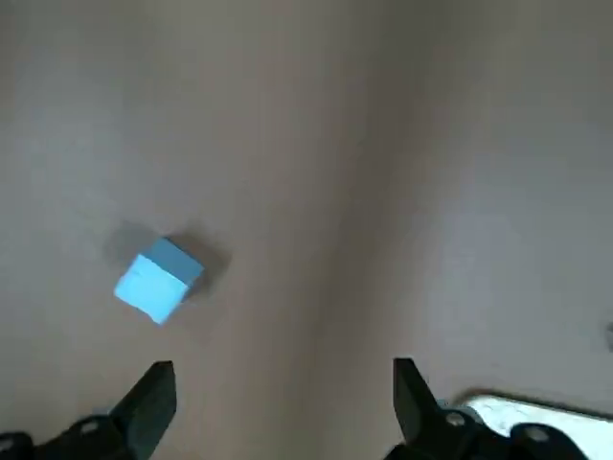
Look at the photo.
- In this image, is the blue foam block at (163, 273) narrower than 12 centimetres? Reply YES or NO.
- YES
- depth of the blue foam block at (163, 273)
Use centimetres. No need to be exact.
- Approx. 37 centimetres
